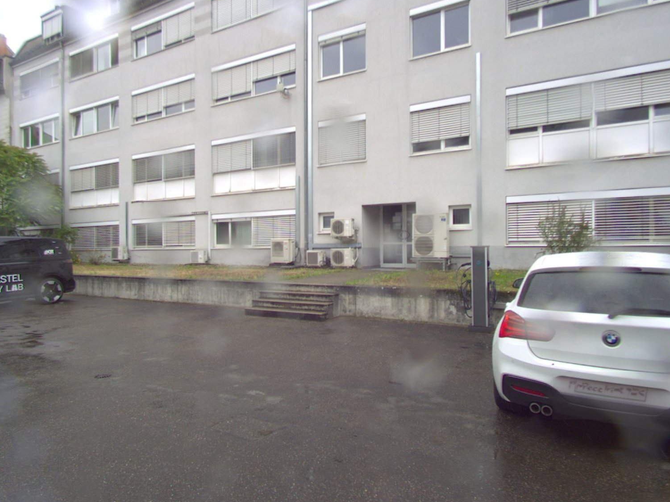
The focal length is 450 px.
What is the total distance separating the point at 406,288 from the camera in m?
8.99

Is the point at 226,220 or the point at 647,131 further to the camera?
the point at 226,220

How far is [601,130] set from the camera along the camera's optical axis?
40.6 feet

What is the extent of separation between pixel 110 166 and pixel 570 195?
2035 centimetres

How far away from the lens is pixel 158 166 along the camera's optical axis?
2023cm

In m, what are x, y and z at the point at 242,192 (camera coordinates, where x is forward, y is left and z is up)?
(17.99, 3.80, 2.34)

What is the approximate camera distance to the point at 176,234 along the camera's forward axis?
64.5ft

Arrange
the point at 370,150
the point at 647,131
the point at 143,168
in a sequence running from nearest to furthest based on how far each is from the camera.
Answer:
the point at 647,131 < the point at 370,150 < the point at 143,168

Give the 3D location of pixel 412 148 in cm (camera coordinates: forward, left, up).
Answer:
(1467, -251, 325)

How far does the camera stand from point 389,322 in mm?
9056

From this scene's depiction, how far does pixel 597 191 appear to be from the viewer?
12286 mm

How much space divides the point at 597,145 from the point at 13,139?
30.4 m

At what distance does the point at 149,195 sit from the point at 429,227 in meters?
13.8

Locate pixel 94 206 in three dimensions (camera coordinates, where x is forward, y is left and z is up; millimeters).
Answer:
(22618, 12656, 2300)

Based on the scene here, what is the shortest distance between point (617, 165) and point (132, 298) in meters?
13.8

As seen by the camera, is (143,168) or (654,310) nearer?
(654,310)

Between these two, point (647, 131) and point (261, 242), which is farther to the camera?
point (261, 242)

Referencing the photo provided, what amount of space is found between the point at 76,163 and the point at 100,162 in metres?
2.26

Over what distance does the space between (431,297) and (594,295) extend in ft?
17.2

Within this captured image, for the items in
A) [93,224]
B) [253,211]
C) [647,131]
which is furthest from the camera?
[93,224]

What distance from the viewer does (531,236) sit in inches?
514

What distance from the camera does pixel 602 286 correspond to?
3674 millimetres

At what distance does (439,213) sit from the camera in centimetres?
1415
